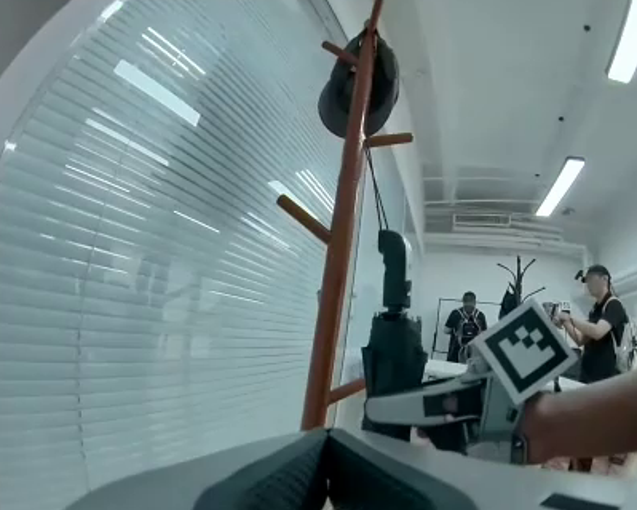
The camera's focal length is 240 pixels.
1. I wonder if the spot at column 187, row 357 is further away from the camera than the spot at column 372, row 242.
nope
2. Distance from camera: which is greater, the spot at column 155, row 218 or the spot at column 237, row 103?
the spot at column 237, row 103
3. Report the depth value at the spot at column 253, row 258. Report lengths in centimeters.
56.0 cm
4. Tell me the distance from the camera to the spot at column 348, row 360. Report lengths in centimeters.
104.0 cm
5. does the spot at column 468, row 448 exceed 8 cm in distance from the camera
yep
6. Compute the norm of the vector from the spot at column 237, row 103 to the spot at column 187, row 357. Report lengths in centimeters.
55.3 cm
